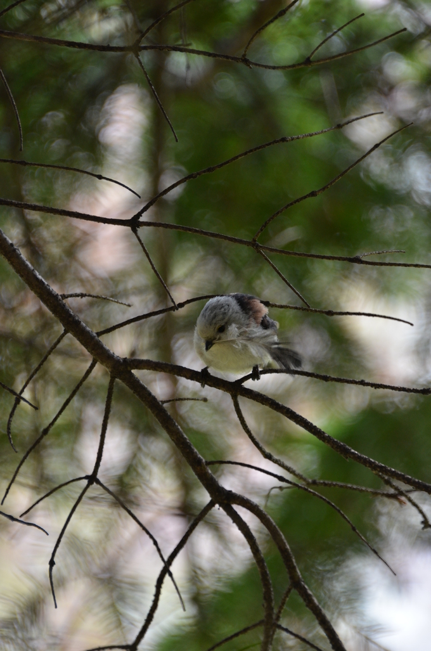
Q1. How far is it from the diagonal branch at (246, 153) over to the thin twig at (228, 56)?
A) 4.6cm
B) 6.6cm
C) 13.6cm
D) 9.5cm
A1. B

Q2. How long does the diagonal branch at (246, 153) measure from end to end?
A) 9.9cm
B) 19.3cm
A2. B

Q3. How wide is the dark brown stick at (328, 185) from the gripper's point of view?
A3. 0.3cm

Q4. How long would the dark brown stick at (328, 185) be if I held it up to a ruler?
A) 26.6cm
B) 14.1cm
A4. B

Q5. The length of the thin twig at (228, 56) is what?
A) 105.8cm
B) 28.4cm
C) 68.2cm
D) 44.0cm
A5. B

